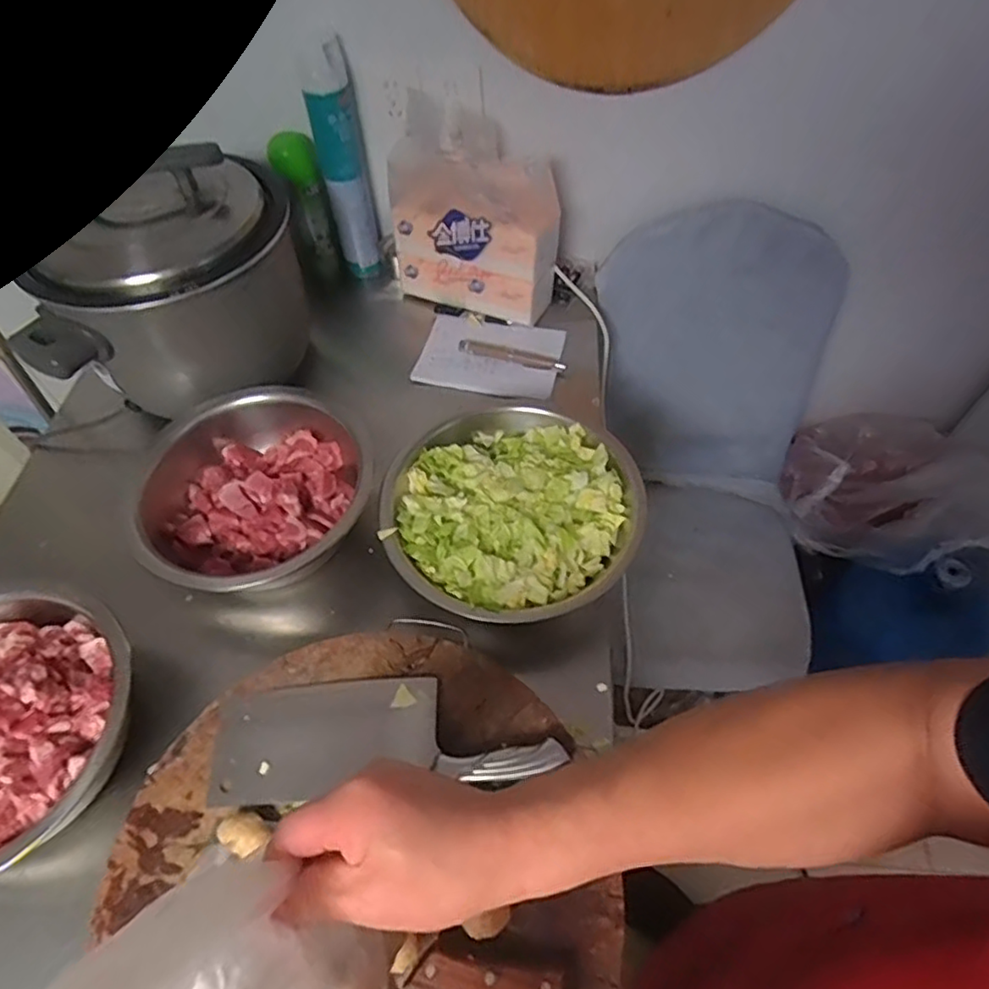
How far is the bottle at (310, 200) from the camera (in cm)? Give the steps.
Endpoints: (282, 131), (334, 286)
Physical size ~ 26.4 cm
Size in pixels = sqrt((334 - 282)**2 + (286 - 131)**2) = 163 px
Focal length ~ 630 px
Depth = focal length * physical size / size in pixels = 630 * 26.4 / 163 = 102.0 cm
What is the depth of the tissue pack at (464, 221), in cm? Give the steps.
Endpoints: (402, 140), (533, 324)
Physical size ~ 34.4 cm
Size in pixels = sqrt((533 - 402)**2 + (324 - 140)**2) = 226 px
Depth = focal length * physical size / size in pixels = 630 * 34.4 / 226 = 95.9 cm
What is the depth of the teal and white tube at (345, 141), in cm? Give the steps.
Endpoints: (317, 35), (365, 280)
Physical size ~ 38.4 cm
Size in pixels = sqrt((365 - 317)**2 + (280 - 35)**2) = 250 px
Depth = focal length * physical size / size in pixels = 630 * 38.4 / 250 = 96.8 cm
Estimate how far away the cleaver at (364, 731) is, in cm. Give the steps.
Endpoints: (207, 788), (569, 751)
Physical size ~ 33.1 cm
Size in pixels = sqrt((569 - 207)**2 + (788 - 751)**2) = 364 px
Depth = focal length * physical size / size in pixels = 630 * 33.1 / 364 = 57.3 cm
